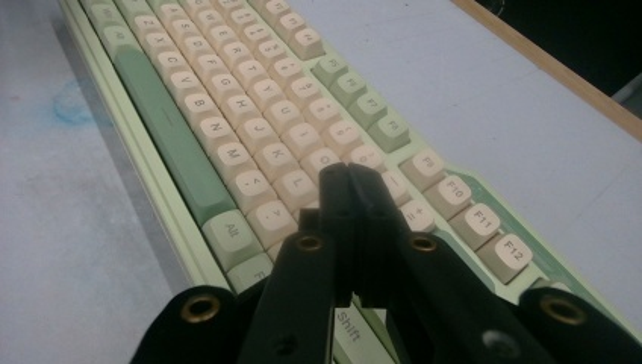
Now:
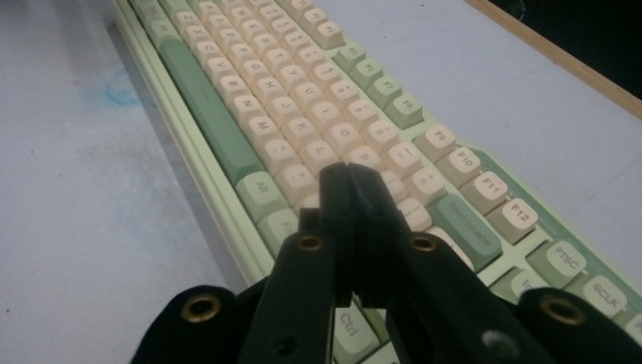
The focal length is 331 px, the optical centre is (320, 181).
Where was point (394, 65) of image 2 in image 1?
[377, 73]
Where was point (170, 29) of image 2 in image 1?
[127, 37]
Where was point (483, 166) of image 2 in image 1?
[474, 195]
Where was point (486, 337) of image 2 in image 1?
on the gripper
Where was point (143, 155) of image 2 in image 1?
[96, 186]
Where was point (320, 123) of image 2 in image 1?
[297, 149]
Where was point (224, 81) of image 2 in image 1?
[190, 100]
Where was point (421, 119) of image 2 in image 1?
[407, 140]
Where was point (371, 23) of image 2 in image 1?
[353, 25]
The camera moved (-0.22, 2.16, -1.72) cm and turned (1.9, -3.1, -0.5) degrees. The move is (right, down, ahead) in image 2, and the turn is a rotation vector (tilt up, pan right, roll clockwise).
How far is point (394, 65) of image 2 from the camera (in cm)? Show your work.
Same point in image 1: (377, 73)
Lens distortion: small
Corrected for the turn = (377, 73) rotated by (-1.9, 3.1, 0.5) degrees = (396, 84)
Parallax in y = 84 - 65 = 19 px
Pixels from centre = 84 - 181 = -97 px
Depth = (focal length * move down - pixels from centre * move ahead) / parallax = (331 * 2.16 - (-97) * (-1.72)) / 19 = (714.96 - 166.84) / 19 = 548.12 / 19 = 28.8 cm
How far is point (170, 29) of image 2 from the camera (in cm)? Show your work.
Same point in image 1: (127, 37)
Lens distortion: small
Corrected for the turn = (127, 37) rotated by (-1.9, 3.1, 0.5) degrees = (154, 52)
Parallax in y = 52 - 29 = 23 px
Pixels from centre = 52 - 181 = -129 px
Depth = (focal length * move down - pixels from centre * move ahead) / parallax = (331 * 2.16 - (-129) * (-1.72)) / 23 = (714.96 - 221.88) / 23 = 493.08 / 23 = 21.4 cm
